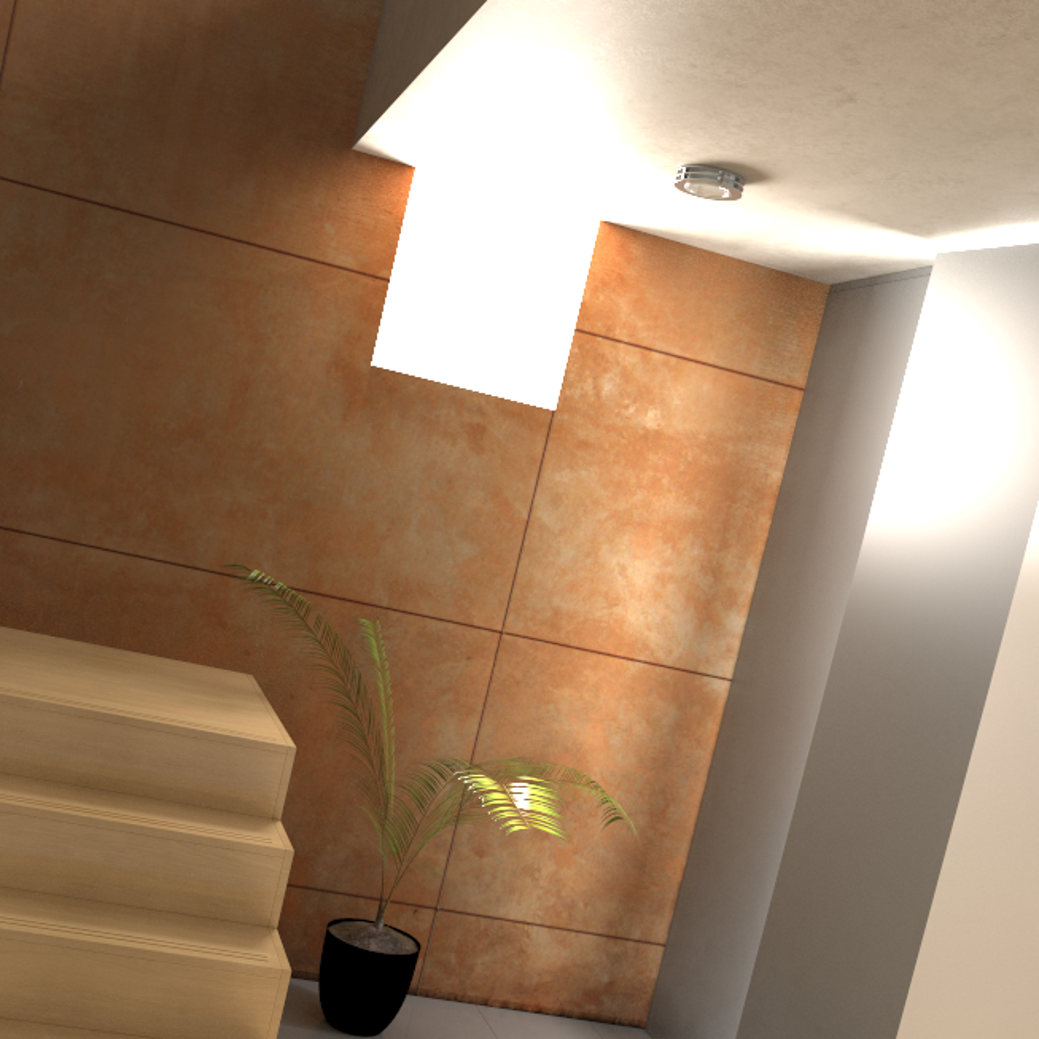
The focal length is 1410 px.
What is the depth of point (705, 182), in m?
3.561
